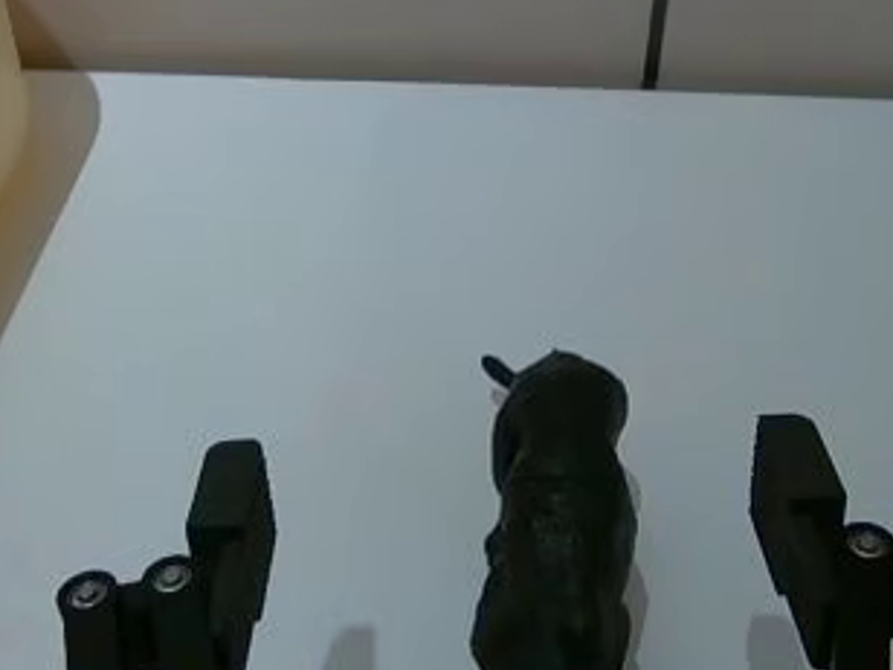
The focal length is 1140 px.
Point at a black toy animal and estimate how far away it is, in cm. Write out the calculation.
Pixel: (563, 526)
Edges: (494, 527), (636, 534)
Size in the image = √((636 - 494)² + (534 - 527)²) = 142 px
Actual size ≈ 2.4 cm
Depth = focal length × actual size / size in the image = 1140 × 2.4 / 142 = 19.3 cm
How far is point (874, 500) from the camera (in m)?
0.252
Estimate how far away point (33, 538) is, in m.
0.241
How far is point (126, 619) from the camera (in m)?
0.147
